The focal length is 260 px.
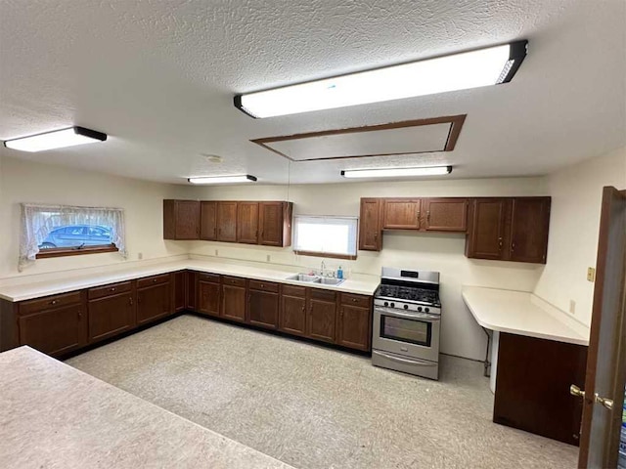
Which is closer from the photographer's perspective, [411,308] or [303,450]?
[303,450]

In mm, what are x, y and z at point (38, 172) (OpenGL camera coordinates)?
(-3501, 793, -3301)

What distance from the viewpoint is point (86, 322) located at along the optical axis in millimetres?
3326

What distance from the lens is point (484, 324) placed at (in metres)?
2.43

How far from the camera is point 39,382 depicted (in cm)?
140

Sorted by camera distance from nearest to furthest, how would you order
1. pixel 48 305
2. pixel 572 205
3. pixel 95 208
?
pixel 572 205
pixel 48 305
pixel 95 208

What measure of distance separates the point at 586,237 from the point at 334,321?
2.78 m

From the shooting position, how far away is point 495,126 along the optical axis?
1.62 metres

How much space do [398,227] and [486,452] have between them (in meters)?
2.41

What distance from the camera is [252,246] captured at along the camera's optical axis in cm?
499

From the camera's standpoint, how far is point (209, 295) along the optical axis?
4559 millimetres

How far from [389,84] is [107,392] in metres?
2.02

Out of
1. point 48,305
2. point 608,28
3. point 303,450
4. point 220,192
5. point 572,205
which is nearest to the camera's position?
point 608,28

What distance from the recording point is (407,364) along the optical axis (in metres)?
3.12

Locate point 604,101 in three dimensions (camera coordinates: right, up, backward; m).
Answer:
(1.43, 0.65, -1.26)

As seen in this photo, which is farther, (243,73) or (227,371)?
(227,371)

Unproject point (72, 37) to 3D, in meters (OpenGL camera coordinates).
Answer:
(-0.85, 0.70, -0.91)

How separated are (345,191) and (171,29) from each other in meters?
3.47

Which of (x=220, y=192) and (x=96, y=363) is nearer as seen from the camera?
(x=96, y=363)

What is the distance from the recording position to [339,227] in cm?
427

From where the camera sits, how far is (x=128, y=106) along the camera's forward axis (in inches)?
58.8

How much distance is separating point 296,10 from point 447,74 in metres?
0.63

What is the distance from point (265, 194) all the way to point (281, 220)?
722mm
